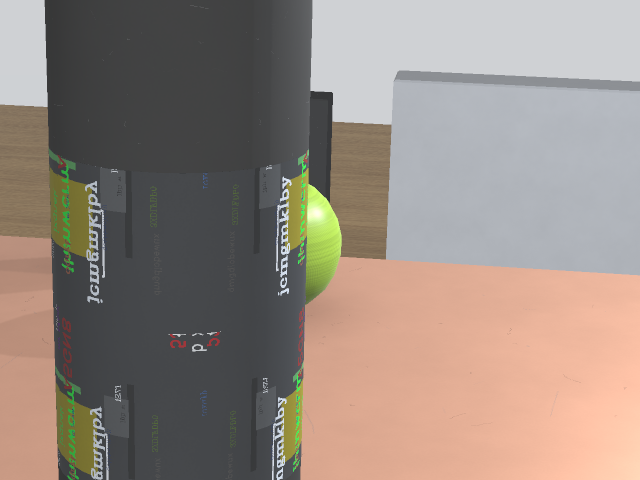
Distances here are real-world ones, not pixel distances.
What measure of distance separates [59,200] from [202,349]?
6.8cm

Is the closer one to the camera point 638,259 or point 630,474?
point 630,474

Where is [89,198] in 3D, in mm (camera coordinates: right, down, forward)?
(-73, -13, 438)

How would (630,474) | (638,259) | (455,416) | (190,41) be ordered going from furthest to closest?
(638,259), (455,416), (630,474), (190,41)

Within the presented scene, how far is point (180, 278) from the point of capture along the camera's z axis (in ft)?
1.43

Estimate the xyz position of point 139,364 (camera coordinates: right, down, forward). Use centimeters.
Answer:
(-5.8, 4.0, 44.6)

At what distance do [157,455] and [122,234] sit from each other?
2.98 inches

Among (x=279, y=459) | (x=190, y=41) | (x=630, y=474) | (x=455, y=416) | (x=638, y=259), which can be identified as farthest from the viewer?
(x=638, y=259)

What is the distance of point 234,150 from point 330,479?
193 mm

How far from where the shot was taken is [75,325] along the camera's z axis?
456 millimetres

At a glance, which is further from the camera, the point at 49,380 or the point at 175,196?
the point at 49,380

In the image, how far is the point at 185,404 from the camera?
17.70 inches

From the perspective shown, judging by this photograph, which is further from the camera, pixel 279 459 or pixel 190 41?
pixel 279 459

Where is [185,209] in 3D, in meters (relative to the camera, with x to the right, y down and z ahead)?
(-0.042, -0.010, 0.431)

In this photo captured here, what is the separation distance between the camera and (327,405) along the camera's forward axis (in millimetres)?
646

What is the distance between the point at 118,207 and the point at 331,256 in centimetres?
32.1

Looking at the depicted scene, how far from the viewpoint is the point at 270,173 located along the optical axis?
0.44m

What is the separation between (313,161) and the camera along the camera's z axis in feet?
12.87

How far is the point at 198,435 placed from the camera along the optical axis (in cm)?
45.4

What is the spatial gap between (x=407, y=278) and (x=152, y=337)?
40.5 centimetres

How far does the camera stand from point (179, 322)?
1.448 feet

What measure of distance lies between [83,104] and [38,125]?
4.69 metres

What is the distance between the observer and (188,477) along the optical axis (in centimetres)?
45.7
